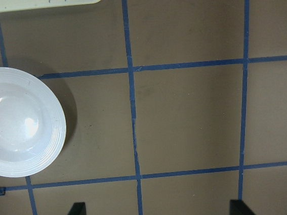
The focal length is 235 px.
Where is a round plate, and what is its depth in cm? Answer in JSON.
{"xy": [17, 129], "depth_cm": 48.7}
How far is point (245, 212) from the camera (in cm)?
12.8
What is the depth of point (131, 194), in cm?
54.4
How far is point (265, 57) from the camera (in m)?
0.484
